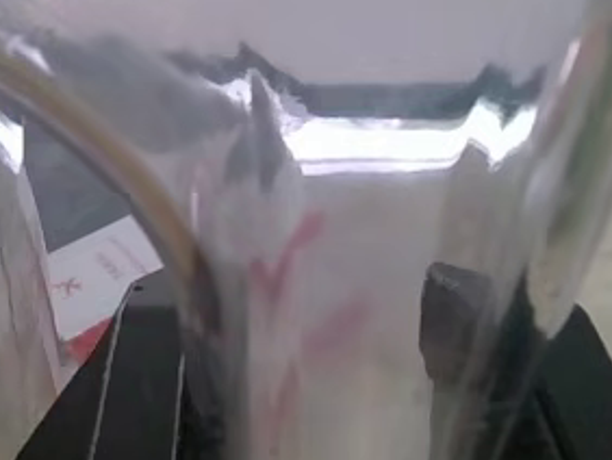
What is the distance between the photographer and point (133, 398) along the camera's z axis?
0.069 metres

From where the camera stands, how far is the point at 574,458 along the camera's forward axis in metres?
0.067

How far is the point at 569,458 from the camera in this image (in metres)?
0.067

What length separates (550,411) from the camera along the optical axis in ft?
0.233
